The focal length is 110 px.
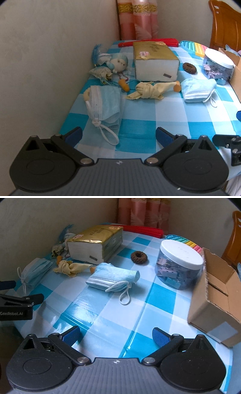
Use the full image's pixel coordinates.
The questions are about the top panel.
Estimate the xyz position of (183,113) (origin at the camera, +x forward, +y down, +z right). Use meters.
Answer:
(0.175, 0.021, 0.113)

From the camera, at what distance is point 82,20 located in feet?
0.701

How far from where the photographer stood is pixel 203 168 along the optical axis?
4.2 cm

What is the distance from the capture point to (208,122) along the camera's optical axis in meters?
0.151

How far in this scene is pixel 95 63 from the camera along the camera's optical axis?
307 millimetres

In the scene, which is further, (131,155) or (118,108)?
(118,108)

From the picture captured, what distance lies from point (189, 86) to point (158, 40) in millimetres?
352

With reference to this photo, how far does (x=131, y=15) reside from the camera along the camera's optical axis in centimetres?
50.9

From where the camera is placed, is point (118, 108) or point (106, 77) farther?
point (106, 77)

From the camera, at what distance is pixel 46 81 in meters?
0.148

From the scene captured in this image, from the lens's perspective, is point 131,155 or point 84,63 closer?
point 131,155

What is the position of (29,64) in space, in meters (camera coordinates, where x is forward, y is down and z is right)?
(0.109, -0.050, -0.121)

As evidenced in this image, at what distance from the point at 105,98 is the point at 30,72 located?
0.121 metres

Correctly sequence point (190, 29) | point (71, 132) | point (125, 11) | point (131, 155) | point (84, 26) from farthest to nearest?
1. point (190, 29)
2. point (125, 11)
3. point (84, 26)
4. point (131, 155)
5. point (71, 132)

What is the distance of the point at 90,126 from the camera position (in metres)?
0.177

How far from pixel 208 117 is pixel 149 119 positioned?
0.385 ft

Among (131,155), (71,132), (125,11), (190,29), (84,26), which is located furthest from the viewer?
(190,29)

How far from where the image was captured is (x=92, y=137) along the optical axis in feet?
0.536

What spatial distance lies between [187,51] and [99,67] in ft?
1.258

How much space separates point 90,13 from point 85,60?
0.149 m

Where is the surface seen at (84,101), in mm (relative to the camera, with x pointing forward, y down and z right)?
(223, 1, -72)

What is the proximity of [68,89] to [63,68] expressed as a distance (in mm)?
43

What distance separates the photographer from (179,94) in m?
0.210
